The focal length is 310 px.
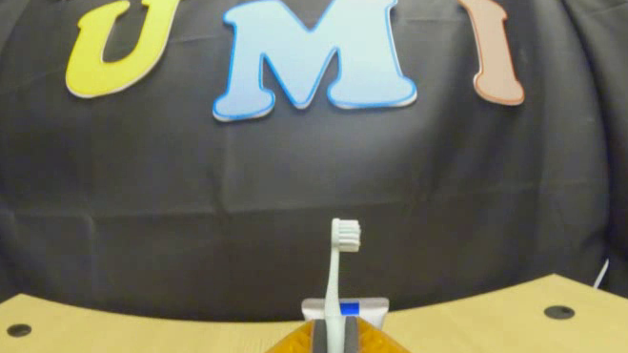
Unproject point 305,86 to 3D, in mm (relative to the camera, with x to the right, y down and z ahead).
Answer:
(-20, -212, 607)

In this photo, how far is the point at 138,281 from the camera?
0.562 meters

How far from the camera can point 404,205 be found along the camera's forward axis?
60.3 centimetres

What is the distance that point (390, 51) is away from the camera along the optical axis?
0.616m

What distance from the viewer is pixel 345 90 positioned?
23.95 inches

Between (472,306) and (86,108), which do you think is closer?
(472,306)

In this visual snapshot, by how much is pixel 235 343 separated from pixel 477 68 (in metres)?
0.816

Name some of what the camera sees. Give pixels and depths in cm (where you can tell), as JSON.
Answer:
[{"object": "toothpaste", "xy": [350, 307], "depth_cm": 15.2}, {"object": "white toothbrush", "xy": [336, 273]}]

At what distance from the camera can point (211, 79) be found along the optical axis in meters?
0.597

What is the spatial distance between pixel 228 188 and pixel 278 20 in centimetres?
43.9

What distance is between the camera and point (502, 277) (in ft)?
2.003

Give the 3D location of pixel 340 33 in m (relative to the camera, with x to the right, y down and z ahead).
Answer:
(0.054, -0.365, 0.615)

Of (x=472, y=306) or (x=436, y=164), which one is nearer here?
(x=472, y=306)

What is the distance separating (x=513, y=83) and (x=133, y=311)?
1110 mm

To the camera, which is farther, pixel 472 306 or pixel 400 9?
pixel 400 9

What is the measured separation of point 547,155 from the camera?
619mm

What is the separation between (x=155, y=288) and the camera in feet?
1.854

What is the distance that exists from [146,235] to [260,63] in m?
0.478
